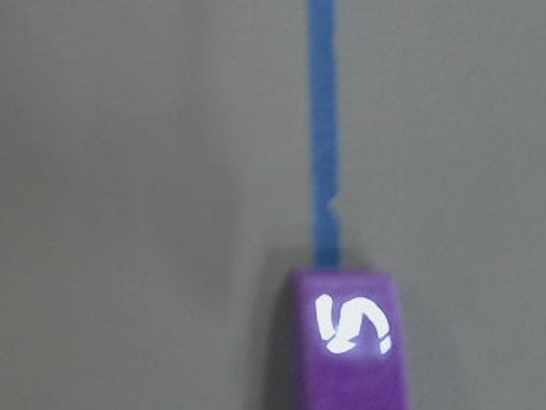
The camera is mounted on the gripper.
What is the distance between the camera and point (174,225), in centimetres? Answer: Roughly 24.0 centimetres.
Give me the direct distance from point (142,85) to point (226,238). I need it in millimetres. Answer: Roughly 61 millimetres.
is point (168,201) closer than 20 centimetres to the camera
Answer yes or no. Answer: No.
